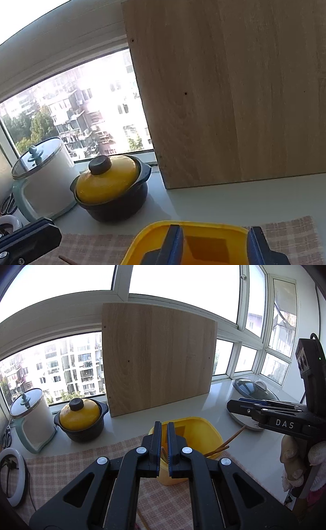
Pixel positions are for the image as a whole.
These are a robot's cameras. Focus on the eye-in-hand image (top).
The camera sees the yellow-lidded pot at x=110, y=187 at a depth of 45 centimetres.
The checked placemat at x=287, y=237 has a depth from the camera of 32 centimetres.
The camera sees the white canister at x=45, y=179 at a depth of 51 centimetres.
Of the wooden board at x=268, y=83 and the yellow tub at x=148, y=237, the camera is closer to the yellow tub.
Straight-line distance, the yellow tub at x=148, y=237 to the point at x=144, y=139: 41 centimetres.
Seen from the camera, the point at x=225, y=169 lies at a depth of 48 centimetres.
